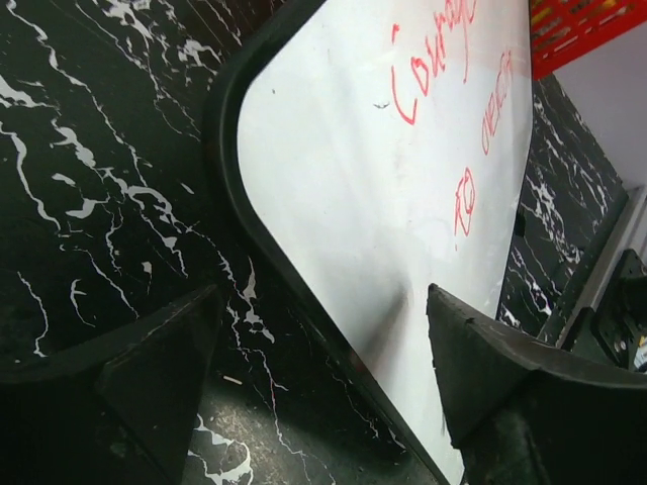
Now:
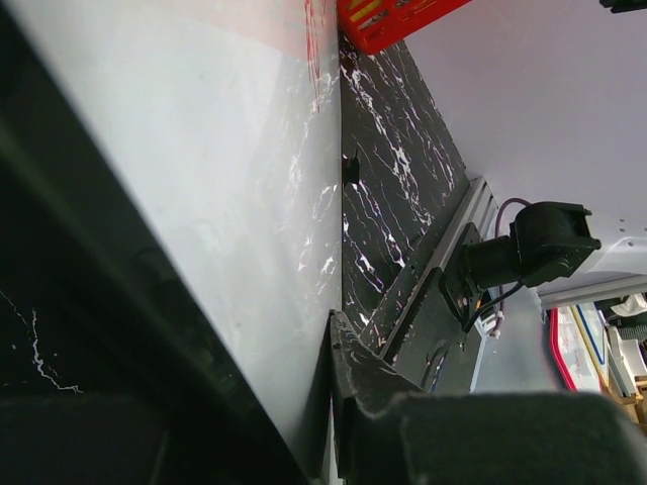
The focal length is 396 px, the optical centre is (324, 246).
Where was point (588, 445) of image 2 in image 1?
on the gripper
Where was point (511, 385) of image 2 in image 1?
on the gripper
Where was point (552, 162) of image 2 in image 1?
out of view
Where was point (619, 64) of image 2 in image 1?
out of view
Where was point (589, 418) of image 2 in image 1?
on the gripper
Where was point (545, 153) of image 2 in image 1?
out of view
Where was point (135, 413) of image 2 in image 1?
on the gripper
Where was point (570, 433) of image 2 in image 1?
on the gripper
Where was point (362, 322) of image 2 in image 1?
on the gripper
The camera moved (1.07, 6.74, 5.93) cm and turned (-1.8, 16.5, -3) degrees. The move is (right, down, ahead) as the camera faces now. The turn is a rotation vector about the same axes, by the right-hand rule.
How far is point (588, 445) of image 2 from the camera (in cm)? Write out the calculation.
Match in image 1: it moves with the camera, so can't triangulate
Estimated depth ~ 3.0 cm
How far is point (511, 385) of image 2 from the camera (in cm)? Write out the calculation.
Match in image 1: it moves with the camera, so can't triangulate
Estimated depth ~ 3.4 cm
